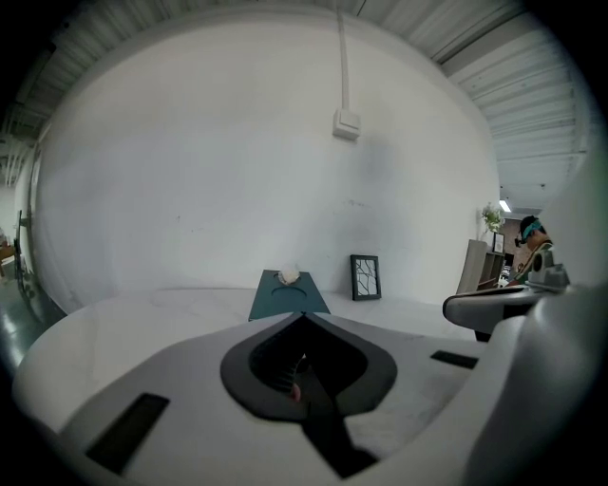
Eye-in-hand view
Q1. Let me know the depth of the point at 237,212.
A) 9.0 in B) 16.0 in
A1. B)

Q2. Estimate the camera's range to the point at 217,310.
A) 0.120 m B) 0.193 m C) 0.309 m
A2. C)

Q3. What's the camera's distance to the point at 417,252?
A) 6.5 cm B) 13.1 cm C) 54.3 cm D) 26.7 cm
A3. C)

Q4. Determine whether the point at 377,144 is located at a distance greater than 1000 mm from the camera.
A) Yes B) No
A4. B)

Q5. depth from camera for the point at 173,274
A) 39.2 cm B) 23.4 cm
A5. A)

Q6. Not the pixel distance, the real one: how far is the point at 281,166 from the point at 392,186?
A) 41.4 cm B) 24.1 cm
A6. A)

